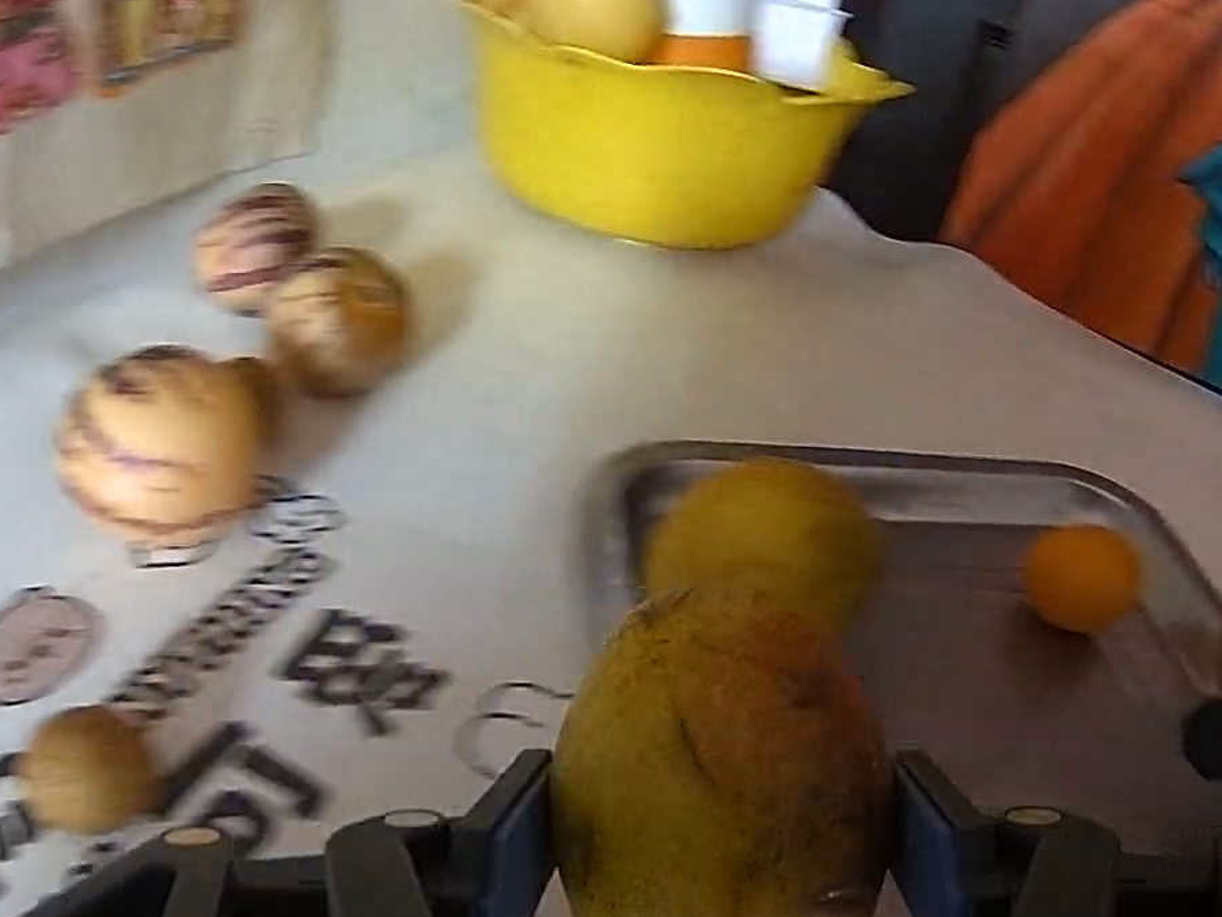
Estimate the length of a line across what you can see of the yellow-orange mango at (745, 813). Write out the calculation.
Actual span ≈ 4.4 cm
Edges: (554, 813), (892, 813)
Span in the image = 892 - 554 = 338 px
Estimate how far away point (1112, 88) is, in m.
0.669
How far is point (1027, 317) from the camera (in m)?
0.514
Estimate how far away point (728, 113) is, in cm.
38.1
